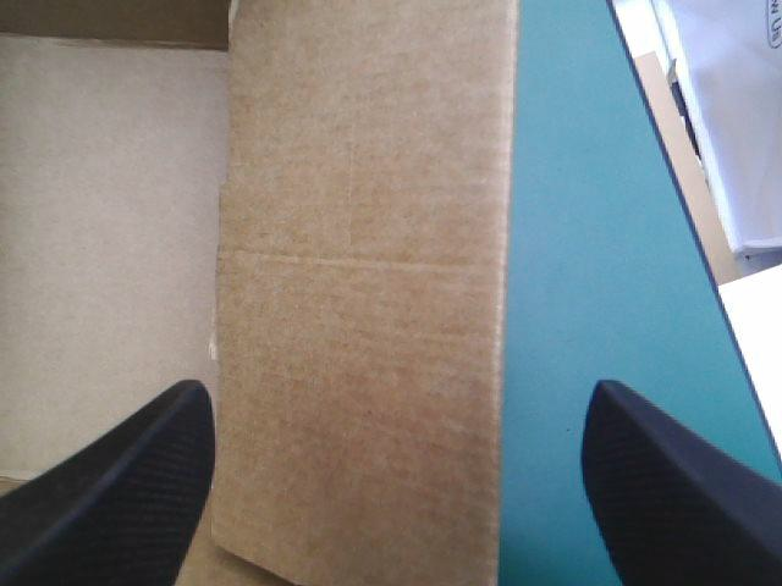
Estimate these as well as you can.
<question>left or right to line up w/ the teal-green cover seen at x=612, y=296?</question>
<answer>Hmm, right.</answer>
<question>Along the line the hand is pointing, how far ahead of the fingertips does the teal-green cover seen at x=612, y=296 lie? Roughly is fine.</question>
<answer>Around 13 cm forward.</answer>
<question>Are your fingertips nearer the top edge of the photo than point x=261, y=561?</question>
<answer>Yes.</answer>
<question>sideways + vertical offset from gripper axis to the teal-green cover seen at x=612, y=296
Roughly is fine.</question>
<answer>The gripper should go 9 cm right and 3 cm down.</answer>
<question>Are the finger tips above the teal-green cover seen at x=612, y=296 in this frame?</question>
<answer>No.</answer>
